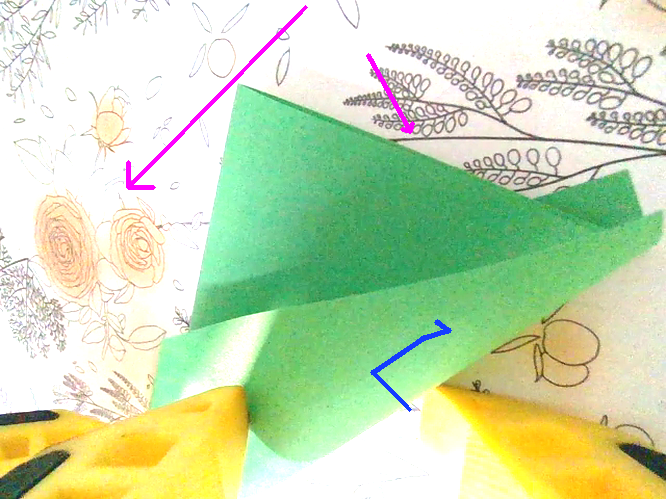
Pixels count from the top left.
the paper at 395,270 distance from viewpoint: 81 mm.
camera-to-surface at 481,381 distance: 84 mm.
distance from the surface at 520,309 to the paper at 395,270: 24 mm.
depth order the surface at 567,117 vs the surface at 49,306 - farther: The surface at 49,306.
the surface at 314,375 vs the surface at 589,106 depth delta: 21 mm.
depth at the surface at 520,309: 71 mm.
